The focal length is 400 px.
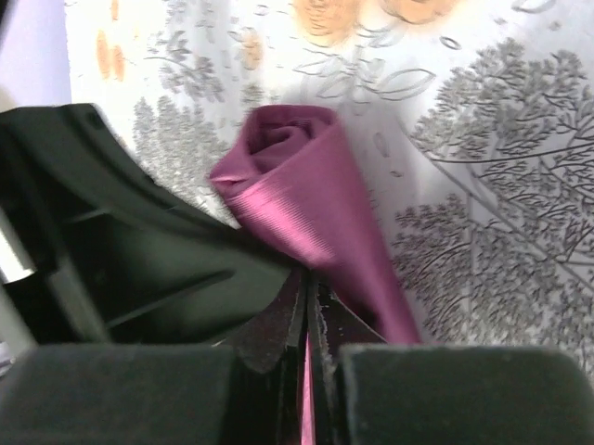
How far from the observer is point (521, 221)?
0.340ft

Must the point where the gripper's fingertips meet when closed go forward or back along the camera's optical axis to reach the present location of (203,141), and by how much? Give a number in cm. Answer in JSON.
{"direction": "forward", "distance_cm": 8.5}

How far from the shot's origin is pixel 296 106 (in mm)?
154

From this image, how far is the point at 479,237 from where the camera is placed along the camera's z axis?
11.4 centimetres

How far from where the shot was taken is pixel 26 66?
0.461 m

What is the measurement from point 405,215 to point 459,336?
0.042 metres

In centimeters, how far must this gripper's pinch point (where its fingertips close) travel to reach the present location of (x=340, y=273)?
2.3

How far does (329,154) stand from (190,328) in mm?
84

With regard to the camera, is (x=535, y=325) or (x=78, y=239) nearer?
(x=535, y=325)

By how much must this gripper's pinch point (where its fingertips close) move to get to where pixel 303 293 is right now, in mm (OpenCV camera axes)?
(-2, 0, -35)

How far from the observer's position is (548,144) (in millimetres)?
96

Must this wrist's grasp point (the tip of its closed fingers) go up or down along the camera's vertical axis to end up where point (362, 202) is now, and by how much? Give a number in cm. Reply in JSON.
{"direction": "up", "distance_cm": 2.7}

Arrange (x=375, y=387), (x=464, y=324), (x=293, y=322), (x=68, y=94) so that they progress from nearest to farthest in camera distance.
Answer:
(x=375, y=387), (x=293, y=322), (x=464, y=324), (x=68, y=94)

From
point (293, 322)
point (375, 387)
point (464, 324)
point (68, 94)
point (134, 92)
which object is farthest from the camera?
point (68, 94)

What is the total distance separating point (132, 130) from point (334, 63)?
231 millimetres

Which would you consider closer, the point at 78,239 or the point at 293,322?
the point at 293,322

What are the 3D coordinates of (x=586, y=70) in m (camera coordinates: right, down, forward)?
(0.065, -0.034, 0.087)

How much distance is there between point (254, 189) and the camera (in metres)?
0.128

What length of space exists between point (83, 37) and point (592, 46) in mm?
419

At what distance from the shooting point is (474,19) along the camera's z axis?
0.340 ft

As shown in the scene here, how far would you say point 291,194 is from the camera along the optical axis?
128 millimetres

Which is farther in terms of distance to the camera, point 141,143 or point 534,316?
point 141,143

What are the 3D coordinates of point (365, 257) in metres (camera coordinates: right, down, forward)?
(0.022, 0.011, 0.129)

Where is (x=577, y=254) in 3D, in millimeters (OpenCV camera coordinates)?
(69, 8, 95)

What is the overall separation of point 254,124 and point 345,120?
3.5 cm

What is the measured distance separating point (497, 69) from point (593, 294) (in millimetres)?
61

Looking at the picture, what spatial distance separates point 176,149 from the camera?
10.45 inches
